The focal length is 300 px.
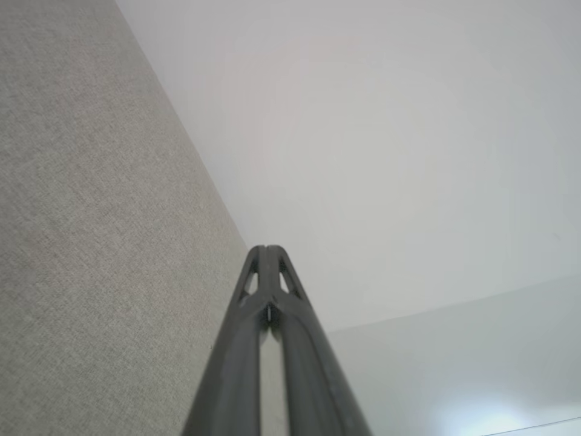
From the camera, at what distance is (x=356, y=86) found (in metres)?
0.53

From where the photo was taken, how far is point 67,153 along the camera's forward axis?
0.609 feet

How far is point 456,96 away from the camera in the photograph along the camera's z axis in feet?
1.73

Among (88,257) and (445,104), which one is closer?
(88,257)

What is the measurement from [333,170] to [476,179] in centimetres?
28.7

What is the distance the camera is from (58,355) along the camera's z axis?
5.84 inches

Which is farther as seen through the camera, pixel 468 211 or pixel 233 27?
pixel 468 211

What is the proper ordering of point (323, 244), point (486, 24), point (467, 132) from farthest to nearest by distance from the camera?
point (323, 244) → point (467, 132) → point (486, 24)

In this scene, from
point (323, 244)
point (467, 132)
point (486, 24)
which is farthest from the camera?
point (323, 244)

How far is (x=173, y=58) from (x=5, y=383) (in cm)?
52.3

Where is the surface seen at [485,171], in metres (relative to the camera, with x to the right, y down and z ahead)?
(0.385, -0.094, 0.600)

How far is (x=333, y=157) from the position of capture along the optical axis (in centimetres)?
60.1

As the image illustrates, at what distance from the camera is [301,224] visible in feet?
2.29

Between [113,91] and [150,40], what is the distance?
1.004 ft

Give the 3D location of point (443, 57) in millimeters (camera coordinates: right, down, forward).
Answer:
(257, -268, 493)

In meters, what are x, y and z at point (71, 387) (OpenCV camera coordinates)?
(-0.119, 0.093, 0.151)

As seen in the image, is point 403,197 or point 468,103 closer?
point 468,103

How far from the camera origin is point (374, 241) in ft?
2.35

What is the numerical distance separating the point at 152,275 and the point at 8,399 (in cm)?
11.2

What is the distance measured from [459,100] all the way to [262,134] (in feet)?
1.19

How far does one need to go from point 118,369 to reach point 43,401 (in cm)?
4.5

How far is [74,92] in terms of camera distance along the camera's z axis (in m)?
0.21

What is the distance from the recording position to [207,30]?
0.47 metres
